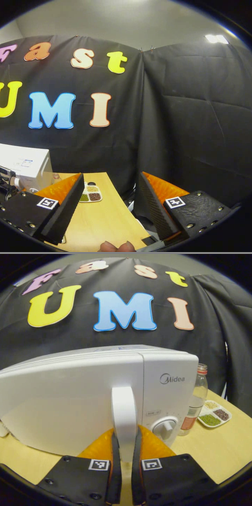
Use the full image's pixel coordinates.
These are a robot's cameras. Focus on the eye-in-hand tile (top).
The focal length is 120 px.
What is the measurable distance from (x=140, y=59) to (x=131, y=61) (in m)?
0.14

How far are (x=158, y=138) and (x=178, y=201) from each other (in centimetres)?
74.7

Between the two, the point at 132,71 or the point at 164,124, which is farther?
the point at 132,71

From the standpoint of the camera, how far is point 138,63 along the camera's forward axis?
95.7cm

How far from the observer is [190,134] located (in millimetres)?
594

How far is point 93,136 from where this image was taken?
0.78 m

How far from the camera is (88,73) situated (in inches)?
28.88

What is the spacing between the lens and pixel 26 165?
312 millimetres

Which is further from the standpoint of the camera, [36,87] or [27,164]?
[36,87]

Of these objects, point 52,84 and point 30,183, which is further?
point 52,84

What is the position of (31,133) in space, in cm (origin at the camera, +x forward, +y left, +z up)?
(55.4, 63.0, -5.4)

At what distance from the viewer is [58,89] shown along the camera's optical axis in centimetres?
63.1

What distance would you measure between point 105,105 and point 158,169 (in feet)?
2.17

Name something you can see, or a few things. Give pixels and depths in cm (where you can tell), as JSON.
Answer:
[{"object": "worktop", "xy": [100, 217]}, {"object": "microwave oven", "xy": [21, 166], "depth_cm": 29.2}]

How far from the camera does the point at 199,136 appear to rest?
0.54m

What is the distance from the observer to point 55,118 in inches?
25.22

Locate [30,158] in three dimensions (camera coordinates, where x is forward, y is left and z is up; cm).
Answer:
(37.4, 46.0, -18.0)

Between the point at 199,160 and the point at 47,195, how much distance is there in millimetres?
702
